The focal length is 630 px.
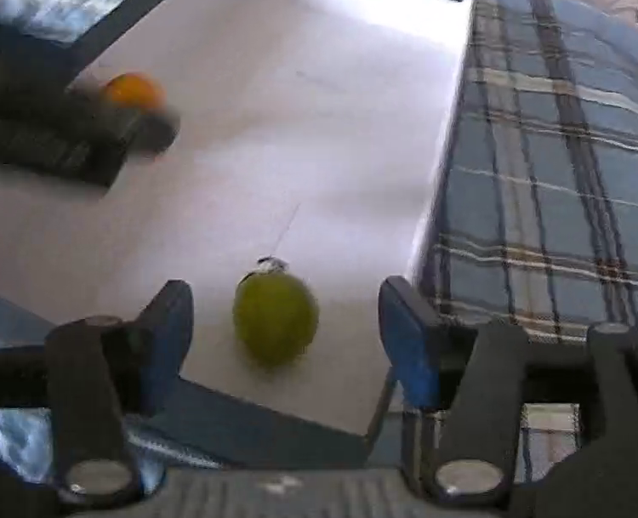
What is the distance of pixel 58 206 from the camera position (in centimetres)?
24.0

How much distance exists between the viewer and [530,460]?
0.633ft

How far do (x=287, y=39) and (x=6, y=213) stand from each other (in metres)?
0.19

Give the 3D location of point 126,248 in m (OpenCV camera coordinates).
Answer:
(-0.073, -0.003, 0.235)

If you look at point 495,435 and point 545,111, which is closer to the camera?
point 495,435

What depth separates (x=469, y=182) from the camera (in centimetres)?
28.9

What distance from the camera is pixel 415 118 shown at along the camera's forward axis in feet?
1.02

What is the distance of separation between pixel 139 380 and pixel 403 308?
1.94 inches

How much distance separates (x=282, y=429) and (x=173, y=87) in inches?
8.27

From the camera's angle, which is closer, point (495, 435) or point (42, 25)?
point (495, 435)

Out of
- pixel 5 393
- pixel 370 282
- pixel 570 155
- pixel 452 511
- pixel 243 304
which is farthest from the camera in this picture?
pixel 570 155

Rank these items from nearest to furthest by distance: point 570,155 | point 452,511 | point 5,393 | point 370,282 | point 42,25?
point 452,511
point 5,393
point 370,282
point 570,155
point 42,25

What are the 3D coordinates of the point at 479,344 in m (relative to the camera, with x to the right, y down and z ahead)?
(0.023, 0.013, 0.090)

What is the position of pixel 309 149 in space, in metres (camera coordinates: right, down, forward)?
(-0.004, -0.050, 0.288)

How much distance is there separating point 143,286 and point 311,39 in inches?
7.69

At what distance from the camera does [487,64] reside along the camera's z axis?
0.36m

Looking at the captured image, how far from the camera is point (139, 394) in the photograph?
9.0 centimetres

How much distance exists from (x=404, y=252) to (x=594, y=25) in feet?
0.93

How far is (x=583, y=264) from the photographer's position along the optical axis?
0.857 ft

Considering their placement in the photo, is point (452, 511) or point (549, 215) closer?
point (452, 511)

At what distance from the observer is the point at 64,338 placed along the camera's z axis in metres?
0.09

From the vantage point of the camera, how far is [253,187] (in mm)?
266

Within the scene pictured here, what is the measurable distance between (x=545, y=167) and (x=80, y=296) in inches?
8.85
